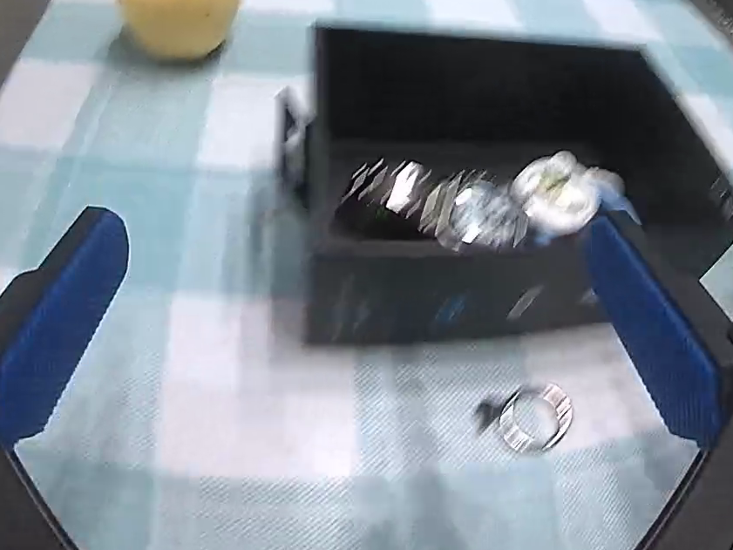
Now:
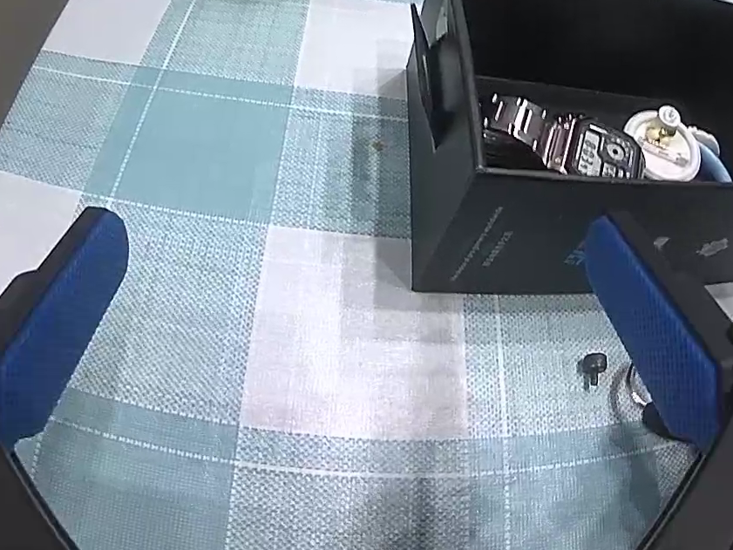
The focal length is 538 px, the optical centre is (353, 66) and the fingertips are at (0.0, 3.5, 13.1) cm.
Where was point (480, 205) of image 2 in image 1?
[329, 283]
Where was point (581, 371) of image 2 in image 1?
[478, 413]
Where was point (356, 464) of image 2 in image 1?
[262, 501]
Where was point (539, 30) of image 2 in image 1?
[420, 96]
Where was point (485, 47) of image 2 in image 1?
[363, 119]
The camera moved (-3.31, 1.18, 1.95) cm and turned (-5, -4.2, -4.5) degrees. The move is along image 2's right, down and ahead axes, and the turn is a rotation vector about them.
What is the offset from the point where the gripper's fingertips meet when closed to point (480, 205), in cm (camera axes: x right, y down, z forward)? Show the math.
Same point in image 1: (329, 283)
Lens distortion: small
Corrected for the turn = (329, 283) rotated by (5, 4.2, 4.5) degrees = (354, 229)
Disparity in x = 354 − 480 = -126 px
Pixels from centre = 354 − 353 = 1 px
Depth = (focal length × move right − pixels from centre × move ahead) / disparity = (538 × (-3.31) − 1 × 1.95) / (-126) = (-1780.78 − 1.95) / (-126) = -1782.73 / (-126) = 14.1 cm
Right of the camera ≈ 3.5 cm
Down from the camera ≈ 3.8 cm
From the fingertips = (right, down, depth) − fingertips = (3.5, 3.8, 14.1) − (0.0, 3.5, 13.1) = (3.5, 0.3, 1.0) cm
Between the fingers? maybe
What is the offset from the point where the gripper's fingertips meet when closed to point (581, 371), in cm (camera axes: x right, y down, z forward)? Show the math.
Same point in image 1: (478, 413)
Lens distortion: too large to triangulate
Depth ≈ 15.5 cm
Right of the camera ≈ 8.1 cm
Down from the camera ≈ 10.8 cm
From the fingertips = (right, down, depth) − fingertips = (8.1, 10.8, 15.5) − (0.0, 3.5, 13.1) = (8.1, 7.3, 2.4) cm
Between the fingers? no
